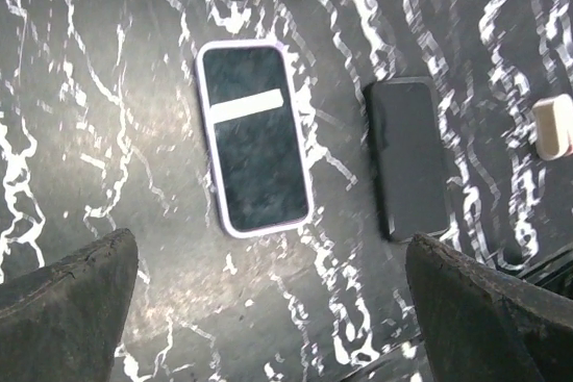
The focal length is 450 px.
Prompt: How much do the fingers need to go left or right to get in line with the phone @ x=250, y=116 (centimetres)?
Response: Left: 1.9 centimetres

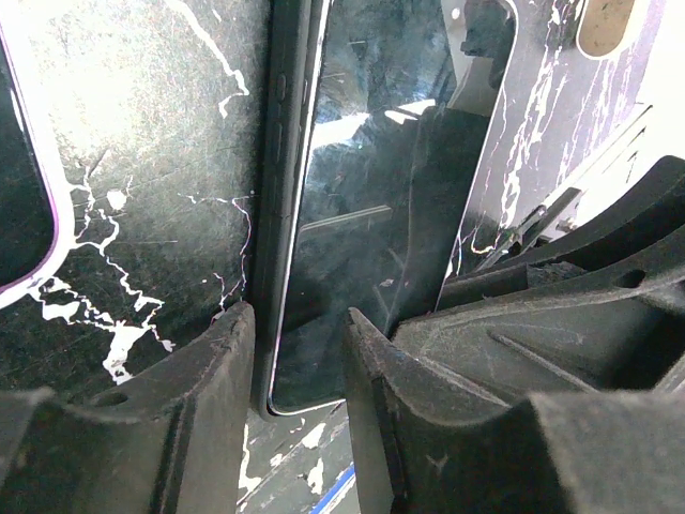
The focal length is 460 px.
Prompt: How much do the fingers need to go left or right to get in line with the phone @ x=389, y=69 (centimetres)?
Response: Right: 2.6 centimetres

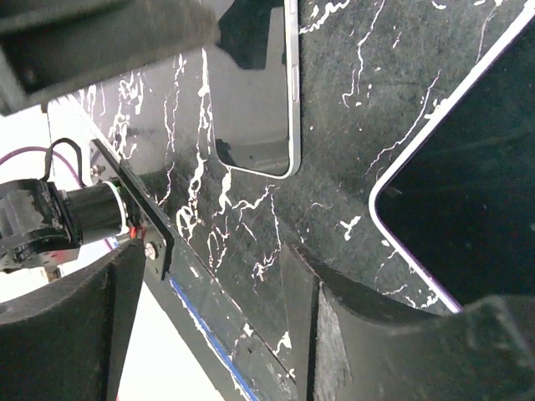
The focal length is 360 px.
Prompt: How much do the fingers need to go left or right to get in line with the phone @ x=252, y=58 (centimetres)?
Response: Right: 2.2 centimetres

